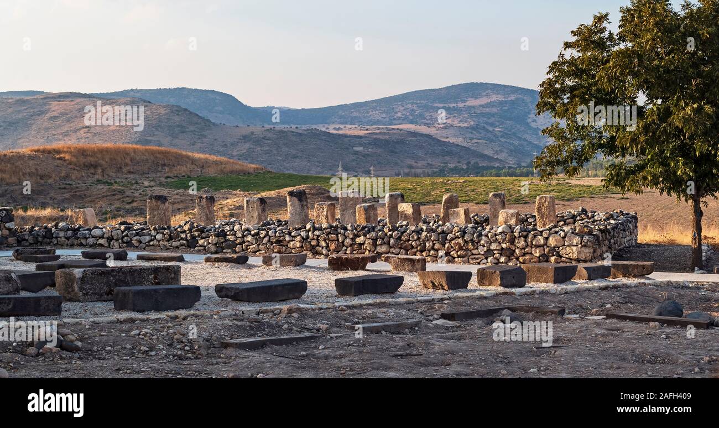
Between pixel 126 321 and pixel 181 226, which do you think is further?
pixel 181 226

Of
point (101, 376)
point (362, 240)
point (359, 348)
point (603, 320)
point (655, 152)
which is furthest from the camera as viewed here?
point (362, 240)

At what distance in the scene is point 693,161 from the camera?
56.2 feet

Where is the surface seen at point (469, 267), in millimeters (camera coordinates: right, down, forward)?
(2512, 1234, 17672)

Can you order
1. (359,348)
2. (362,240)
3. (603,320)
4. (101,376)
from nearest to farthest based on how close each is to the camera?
(101,376) → (359,348) → (603,320) → (362,240)

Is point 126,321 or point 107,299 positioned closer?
point 126,321

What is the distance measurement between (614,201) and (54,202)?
100 feet

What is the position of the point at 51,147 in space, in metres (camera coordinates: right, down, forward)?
(-22.48, -4.87, 56.41)

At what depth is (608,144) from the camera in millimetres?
18531

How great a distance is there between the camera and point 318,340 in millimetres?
9664

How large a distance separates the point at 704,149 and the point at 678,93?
1368mm

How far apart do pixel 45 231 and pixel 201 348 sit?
17166 mm

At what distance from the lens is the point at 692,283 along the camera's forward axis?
15.0m

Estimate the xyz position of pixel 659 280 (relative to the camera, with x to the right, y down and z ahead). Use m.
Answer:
(5.84, 1.30, 15.03)

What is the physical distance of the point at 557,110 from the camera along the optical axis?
18.4m

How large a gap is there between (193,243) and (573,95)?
1126 centimetres

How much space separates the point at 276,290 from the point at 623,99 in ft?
33.0

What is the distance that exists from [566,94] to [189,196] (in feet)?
96.0

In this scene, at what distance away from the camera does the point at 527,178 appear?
50.6 metres

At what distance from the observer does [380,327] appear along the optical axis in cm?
1027

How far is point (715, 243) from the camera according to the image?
2323 cm

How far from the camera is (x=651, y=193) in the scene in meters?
41.6

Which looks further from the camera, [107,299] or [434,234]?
[434,234]
